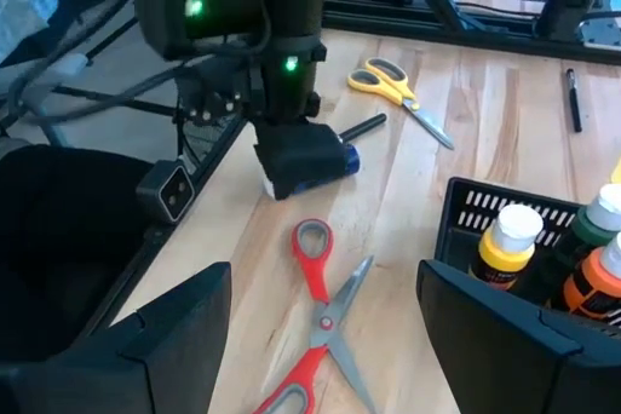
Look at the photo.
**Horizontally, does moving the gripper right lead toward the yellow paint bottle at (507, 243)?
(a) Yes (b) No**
a

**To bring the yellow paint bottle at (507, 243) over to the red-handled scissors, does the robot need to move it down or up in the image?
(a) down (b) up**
a

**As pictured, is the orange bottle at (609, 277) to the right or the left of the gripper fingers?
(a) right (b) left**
a

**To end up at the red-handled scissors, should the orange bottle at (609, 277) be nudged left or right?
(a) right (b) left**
b

